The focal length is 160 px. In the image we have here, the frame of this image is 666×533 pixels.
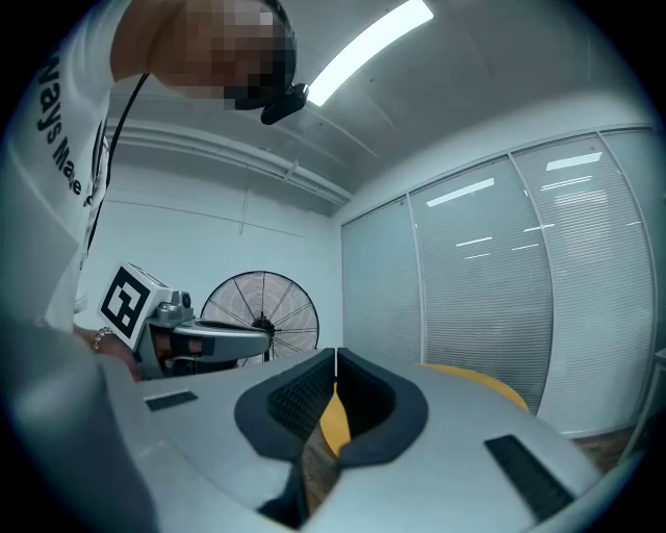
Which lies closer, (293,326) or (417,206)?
(293,326)

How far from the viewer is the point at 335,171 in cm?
265.1

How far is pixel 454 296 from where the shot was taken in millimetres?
1186

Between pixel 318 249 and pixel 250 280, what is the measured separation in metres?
1.512

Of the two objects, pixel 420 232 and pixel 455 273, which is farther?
pixel 420 232

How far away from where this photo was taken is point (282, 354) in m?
1.009

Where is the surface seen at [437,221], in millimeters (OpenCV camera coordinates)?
(1018, -476, 1368)

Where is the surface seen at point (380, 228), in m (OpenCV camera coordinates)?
(0.573, -0.513, 1.913)

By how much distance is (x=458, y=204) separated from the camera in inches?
47.56

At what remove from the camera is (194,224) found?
1.416m

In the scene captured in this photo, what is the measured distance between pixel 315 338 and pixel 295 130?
2.773 metres

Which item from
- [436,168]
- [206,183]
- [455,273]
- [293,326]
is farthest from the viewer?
[206,183]

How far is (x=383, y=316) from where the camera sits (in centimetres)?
172.7

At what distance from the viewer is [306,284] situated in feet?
7.043

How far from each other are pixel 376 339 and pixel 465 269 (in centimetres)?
122.3

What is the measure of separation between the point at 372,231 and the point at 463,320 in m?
1.446

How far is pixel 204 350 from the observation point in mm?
112
